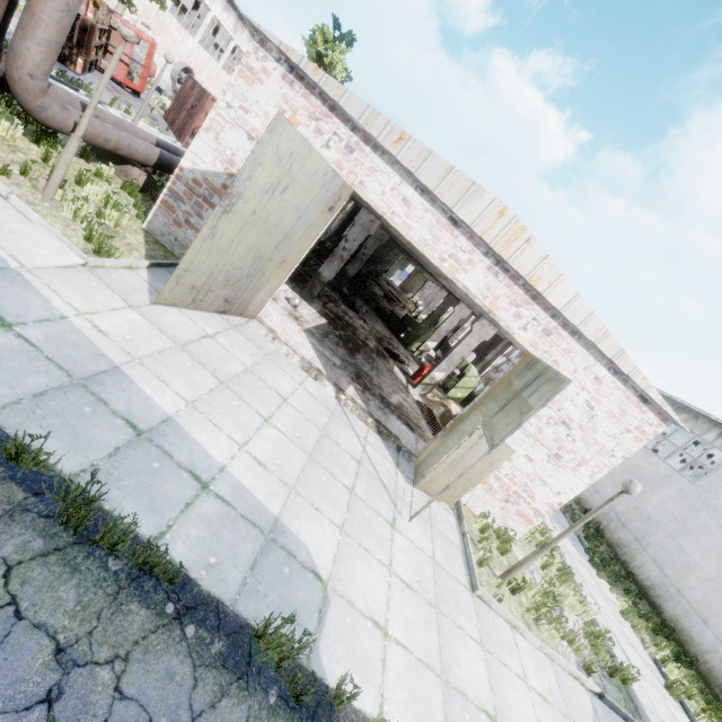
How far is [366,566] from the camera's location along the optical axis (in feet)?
17.5

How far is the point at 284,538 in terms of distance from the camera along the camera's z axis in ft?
15.5

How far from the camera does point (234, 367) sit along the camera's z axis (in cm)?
696

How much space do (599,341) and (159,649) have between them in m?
8.97

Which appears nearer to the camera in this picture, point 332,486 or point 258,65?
point 332,486

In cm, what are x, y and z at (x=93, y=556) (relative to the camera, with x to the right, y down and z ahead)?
(-233, 170, 314)

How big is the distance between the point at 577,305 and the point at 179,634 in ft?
28.2

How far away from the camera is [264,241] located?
729cm

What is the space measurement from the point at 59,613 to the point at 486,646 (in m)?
6.01

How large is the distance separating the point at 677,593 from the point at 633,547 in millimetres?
2666

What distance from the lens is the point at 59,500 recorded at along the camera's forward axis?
3.29 metres

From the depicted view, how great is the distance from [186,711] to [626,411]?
9.62m

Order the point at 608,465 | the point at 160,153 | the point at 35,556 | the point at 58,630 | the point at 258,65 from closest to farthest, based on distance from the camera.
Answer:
the point at 58,630
the point at 35,556
the point at 258,65
the point at 608,465
the point at 160,153

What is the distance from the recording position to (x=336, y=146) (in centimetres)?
788

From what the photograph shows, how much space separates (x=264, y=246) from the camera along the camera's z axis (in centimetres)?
738

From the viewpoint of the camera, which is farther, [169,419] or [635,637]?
[635,637]

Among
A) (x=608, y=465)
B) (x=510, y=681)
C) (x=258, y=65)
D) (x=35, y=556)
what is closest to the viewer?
(x=35, y=556)

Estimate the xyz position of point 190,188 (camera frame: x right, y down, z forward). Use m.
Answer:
(-4.03, -4.06, 8.52)

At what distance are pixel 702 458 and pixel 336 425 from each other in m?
38.7

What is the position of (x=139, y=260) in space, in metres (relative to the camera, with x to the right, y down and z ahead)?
(-4.64, -2.11, 7.55)

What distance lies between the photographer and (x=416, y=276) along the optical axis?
54.6 metres

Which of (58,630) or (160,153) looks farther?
(160,153)

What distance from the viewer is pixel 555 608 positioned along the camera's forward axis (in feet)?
26.8
